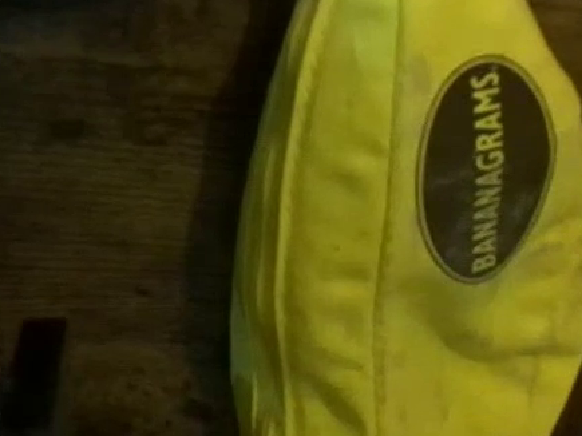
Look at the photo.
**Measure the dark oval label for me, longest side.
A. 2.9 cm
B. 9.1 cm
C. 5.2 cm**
C.

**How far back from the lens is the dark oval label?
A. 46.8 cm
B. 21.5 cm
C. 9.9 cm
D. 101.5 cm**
B.

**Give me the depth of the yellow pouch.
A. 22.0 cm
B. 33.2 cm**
A.

